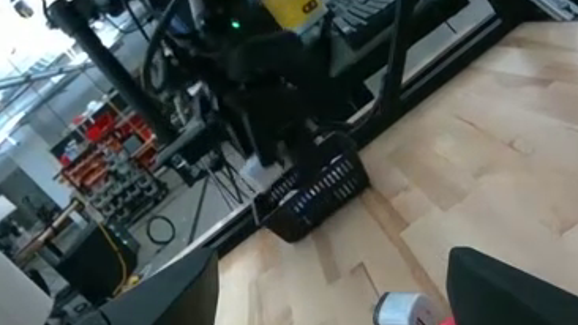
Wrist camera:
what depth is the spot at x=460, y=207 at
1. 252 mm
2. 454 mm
2. 454 mm
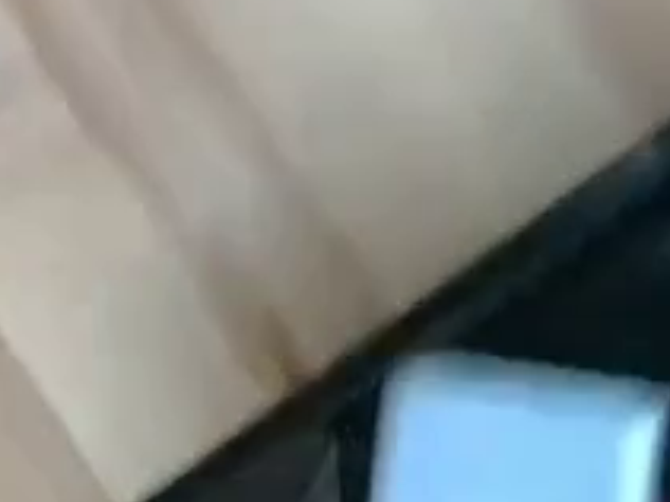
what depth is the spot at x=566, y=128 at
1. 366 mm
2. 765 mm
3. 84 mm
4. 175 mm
4. 175 mm
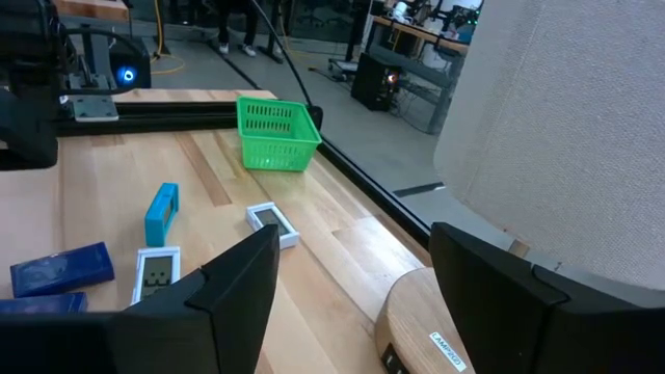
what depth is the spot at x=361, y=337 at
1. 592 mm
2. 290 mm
2. 290 mm
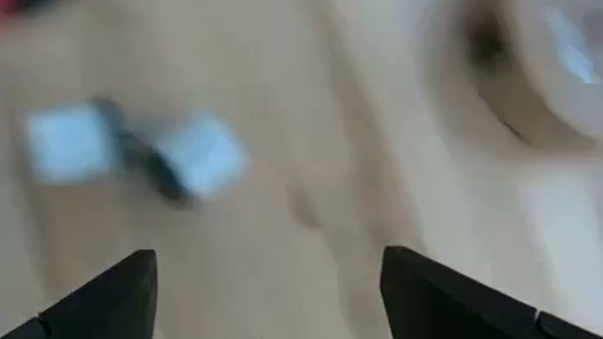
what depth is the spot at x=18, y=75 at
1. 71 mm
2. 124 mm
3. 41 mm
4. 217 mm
4. 217 mm
